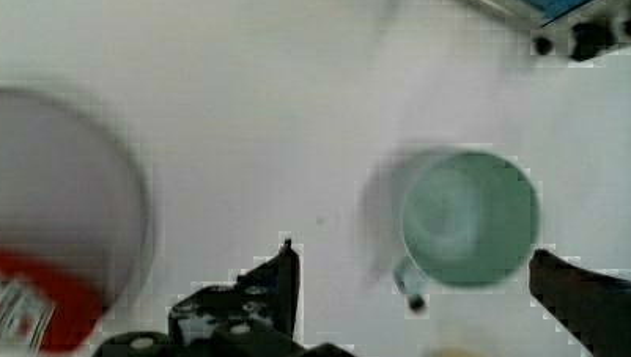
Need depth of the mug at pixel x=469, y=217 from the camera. 447 millimeters
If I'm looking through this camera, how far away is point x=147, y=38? 448 millimeters
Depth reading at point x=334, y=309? 443 millimeters
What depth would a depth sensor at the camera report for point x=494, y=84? 459 millimeters
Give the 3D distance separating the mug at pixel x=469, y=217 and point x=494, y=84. 129 millimeters
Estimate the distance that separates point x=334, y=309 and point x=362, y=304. 26 millimeters
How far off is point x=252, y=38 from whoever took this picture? 454 millimeters
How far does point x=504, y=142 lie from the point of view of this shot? 454 millimeters
